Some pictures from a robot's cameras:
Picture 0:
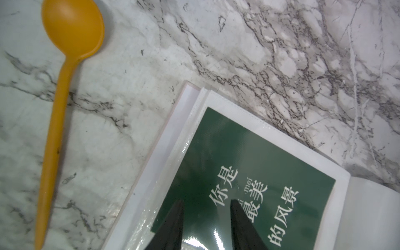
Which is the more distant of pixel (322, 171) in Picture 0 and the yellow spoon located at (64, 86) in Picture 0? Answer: pixel (322, 171) in Picture 0
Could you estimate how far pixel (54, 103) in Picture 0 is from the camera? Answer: 9.9 cm
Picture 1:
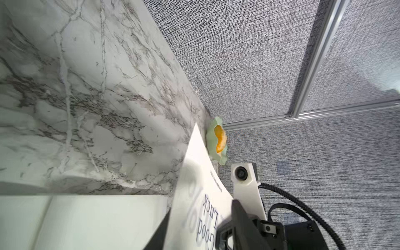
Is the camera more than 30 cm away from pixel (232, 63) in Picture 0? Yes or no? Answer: no
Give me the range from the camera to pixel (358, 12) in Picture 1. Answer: 37.4 cm
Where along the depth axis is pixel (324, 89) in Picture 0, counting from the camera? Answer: 15.7 cm
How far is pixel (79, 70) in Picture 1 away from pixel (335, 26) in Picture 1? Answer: 59.0 cm
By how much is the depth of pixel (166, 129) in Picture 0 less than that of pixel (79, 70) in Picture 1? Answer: 6.3 cm
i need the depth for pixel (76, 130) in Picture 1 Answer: 16.9 cm
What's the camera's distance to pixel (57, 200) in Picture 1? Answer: 14.1 cm
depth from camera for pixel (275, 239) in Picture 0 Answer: 12.0 cm
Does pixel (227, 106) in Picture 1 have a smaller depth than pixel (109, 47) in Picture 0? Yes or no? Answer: no
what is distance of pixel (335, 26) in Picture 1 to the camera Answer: 38.3 cm
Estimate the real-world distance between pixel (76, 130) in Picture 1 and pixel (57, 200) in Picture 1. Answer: 7.2 cm
